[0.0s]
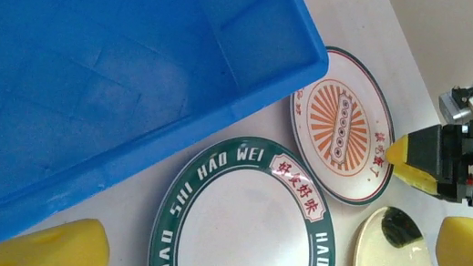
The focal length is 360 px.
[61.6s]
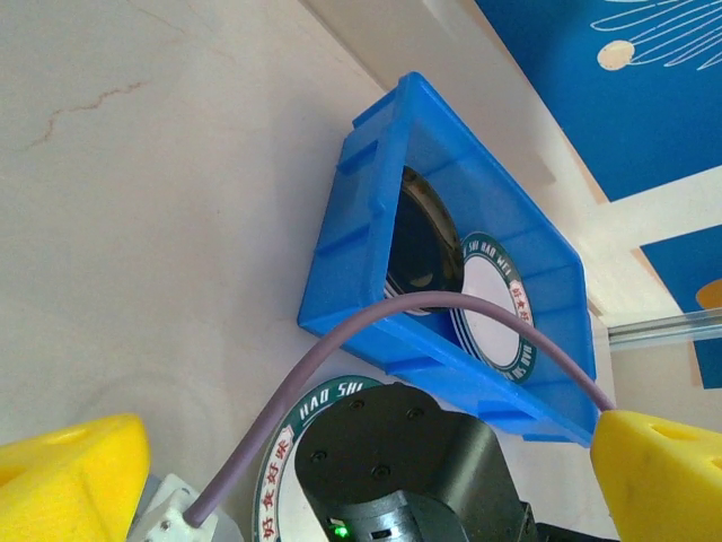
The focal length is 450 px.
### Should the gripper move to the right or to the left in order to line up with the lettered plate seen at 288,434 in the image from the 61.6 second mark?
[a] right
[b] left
[b] left

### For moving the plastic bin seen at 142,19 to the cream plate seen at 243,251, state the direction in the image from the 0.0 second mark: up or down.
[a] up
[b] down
[b] down

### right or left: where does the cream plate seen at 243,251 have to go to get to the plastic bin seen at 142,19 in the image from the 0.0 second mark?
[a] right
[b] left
[b] left

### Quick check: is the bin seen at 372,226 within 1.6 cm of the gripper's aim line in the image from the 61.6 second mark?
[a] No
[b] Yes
[a] No

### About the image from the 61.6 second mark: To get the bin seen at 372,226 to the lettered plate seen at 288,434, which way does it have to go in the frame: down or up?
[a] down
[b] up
[a] down

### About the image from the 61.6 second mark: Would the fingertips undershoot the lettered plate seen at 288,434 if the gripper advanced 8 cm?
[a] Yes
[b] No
[a] Yes

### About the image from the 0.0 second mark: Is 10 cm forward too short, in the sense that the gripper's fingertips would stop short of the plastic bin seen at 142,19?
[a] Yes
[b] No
[a] Yes

